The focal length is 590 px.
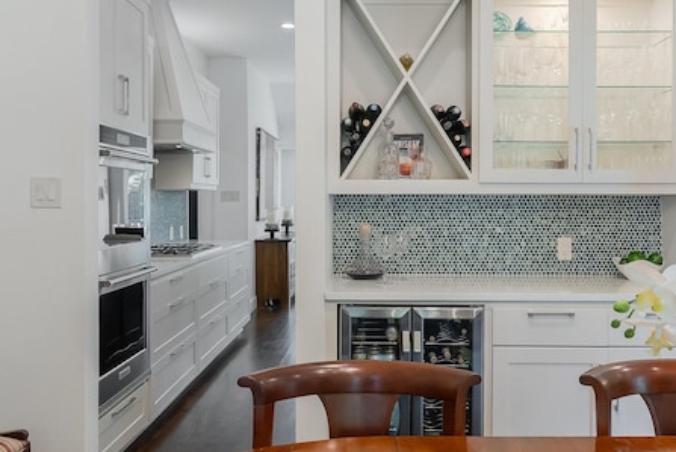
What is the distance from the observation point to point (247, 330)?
5.88 metres

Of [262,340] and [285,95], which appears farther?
[285,95]

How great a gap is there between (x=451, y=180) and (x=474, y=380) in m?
1.43

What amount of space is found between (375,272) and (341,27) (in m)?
1.17

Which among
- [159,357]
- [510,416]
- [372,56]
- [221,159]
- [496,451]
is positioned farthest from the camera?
[221,159]

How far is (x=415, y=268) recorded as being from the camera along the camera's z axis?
2.95m

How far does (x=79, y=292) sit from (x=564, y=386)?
1.97 meters

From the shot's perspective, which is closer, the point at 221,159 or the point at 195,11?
the point at 195,11

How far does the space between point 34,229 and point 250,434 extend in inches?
62.8

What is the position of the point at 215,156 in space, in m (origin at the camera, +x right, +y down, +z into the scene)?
(-1.18, -0.68, 5.81)

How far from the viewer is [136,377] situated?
3105 millimetres

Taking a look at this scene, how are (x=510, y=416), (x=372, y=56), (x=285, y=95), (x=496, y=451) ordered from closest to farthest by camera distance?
(x=496, y=451) → (x=510, y=416) → (x=372, y=56) → (x=285, y=95)

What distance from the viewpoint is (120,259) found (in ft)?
9.29

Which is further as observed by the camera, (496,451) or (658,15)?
(658,15)

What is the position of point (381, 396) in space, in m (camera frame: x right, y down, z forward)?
(0.11, 0.41, 1.43)

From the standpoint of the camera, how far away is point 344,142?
2.73 metres

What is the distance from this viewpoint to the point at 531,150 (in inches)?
105

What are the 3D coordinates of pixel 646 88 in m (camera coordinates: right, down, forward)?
(1.42, -0.63, 2.59)

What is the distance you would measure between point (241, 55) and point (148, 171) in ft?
11.0

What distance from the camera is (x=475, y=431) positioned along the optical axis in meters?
2.39

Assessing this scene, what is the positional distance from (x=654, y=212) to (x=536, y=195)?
0.59 metres

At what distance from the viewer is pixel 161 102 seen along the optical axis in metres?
4.25

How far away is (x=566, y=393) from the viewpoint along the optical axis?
233cm
